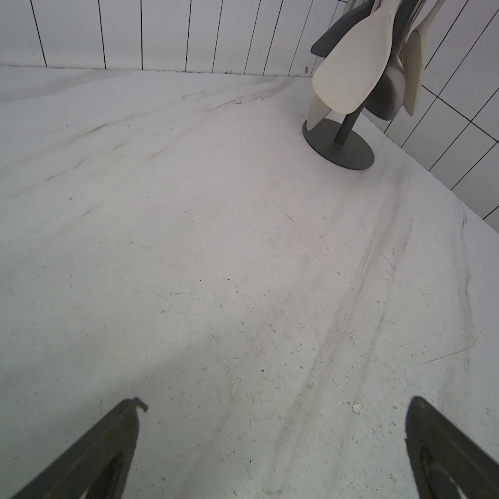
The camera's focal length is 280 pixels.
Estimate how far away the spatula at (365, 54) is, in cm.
38.8
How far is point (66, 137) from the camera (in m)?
0.298
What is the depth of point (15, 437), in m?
0.157
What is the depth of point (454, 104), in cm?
54.9
